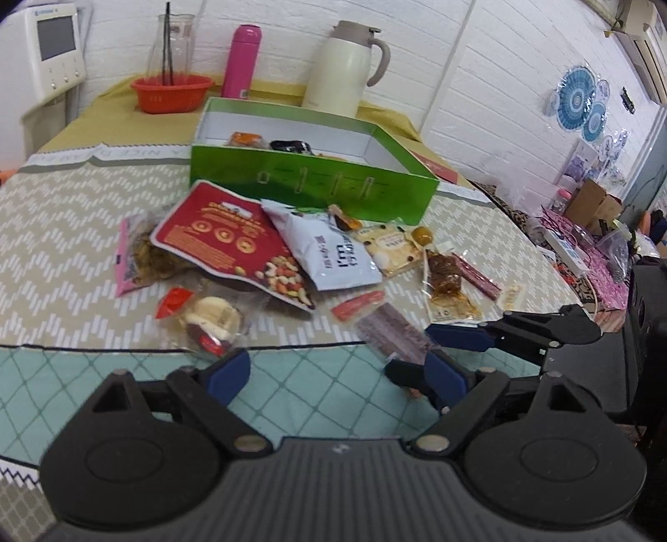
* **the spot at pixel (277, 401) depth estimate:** 17.3 cm
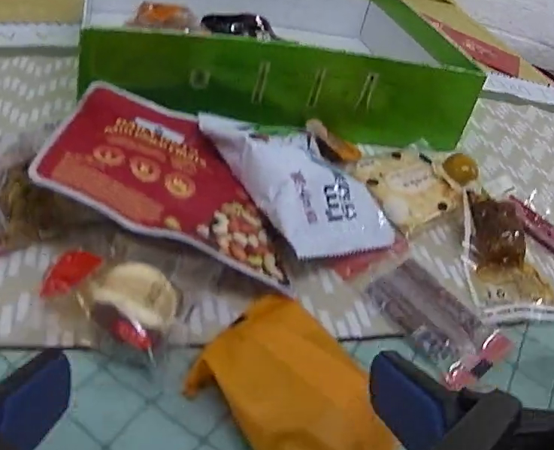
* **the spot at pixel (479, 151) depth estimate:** 43.3 cm
